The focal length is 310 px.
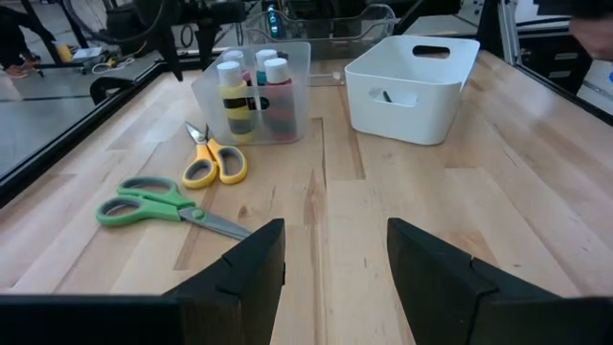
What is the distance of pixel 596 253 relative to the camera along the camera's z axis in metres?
0.24

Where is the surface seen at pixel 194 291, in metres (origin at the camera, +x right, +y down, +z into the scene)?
(-0.022, 0.022, 0.058)

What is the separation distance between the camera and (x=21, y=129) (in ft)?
8.31

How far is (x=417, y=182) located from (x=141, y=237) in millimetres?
279

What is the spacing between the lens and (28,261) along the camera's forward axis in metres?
0.28

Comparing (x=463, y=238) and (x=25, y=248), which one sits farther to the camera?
(x=25, y=248)

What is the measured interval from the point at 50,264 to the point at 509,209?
16.45 inches

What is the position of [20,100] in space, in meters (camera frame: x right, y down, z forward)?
(-2.900, -0.755, 3.084)

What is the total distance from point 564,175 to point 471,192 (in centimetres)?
10.2

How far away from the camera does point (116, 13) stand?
401mm

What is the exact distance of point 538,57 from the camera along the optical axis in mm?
666

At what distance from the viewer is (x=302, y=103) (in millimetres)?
371

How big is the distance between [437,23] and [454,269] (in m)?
0.91

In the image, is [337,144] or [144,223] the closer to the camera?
[144,223]

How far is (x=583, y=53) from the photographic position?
65.9 centimetres

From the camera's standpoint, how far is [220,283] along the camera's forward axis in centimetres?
6.2

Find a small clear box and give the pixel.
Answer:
(256, 88)
